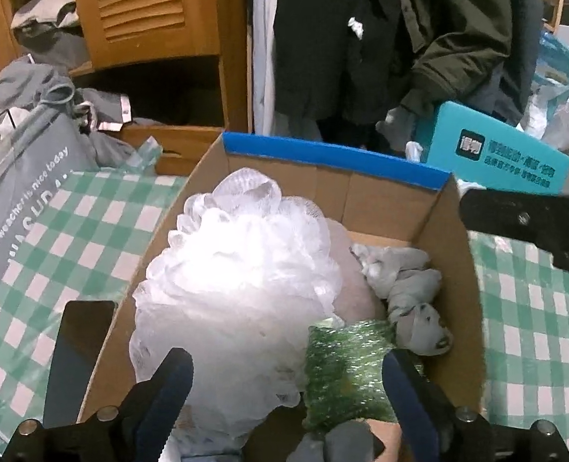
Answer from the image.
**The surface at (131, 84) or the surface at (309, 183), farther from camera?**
the surface at (131, 84)

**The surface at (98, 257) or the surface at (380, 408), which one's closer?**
the surface at (380, 408)

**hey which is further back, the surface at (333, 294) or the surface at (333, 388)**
the surface at (333, 294)

